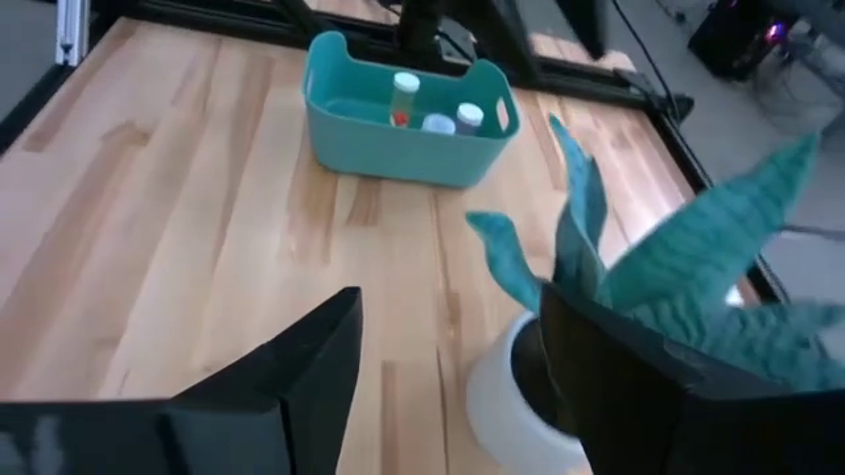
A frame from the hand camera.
does the tool need to go right to center on the white cap located at (x=405, y=81)
(yes/no)
Answer:
no
How far must you still advance to be level with the white cap located at (x=405, y=81)?
Answer:
38 cm ahead.
Looking at the wrist camera feed, what's the up/down separation between the white cap located at (x=405, y=81) and the gripper's pointing line?
Answer:
Looks like 5 cm up.
